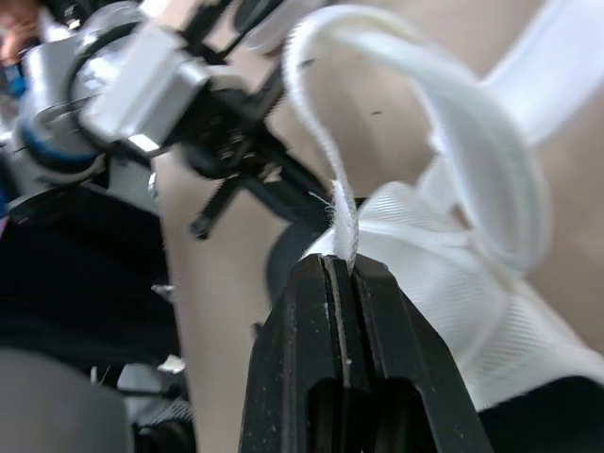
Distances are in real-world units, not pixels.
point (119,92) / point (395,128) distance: 14.3 centimetres.
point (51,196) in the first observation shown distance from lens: 31.4 centimetres.
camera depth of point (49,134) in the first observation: 24.4 centimetres.
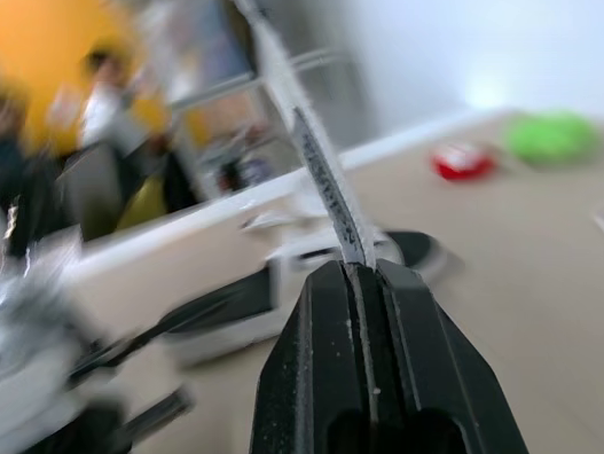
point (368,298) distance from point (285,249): 33.2 centimetres.
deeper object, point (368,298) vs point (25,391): Point (25,391).
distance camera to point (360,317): 6.9 centimetres.
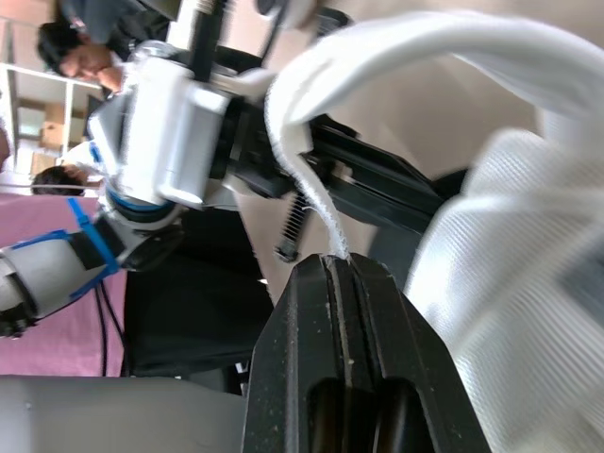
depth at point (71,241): 31.0 centimetres.
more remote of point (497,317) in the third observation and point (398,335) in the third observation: Point (497,317) in the third observation.
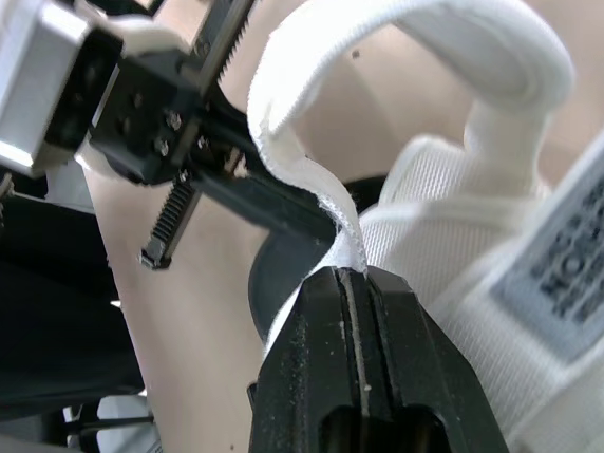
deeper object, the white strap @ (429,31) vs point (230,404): Point (230,404).
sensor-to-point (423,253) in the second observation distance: 37.7 centimetres.
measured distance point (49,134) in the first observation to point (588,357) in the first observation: 30.3 centimetres.
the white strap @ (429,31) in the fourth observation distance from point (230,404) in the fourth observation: 17.4 centimetres.
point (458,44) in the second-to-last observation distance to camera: 7.1 centimetres.
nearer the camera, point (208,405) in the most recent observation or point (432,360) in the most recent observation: Point (432,360) in the most recent observation.
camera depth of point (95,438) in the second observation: 22.0 centimetres.
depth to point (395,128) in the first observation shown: 21.2 centimetres.
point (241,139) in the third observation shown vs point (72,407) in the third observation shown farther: Point (72,407) in the third observation shown.
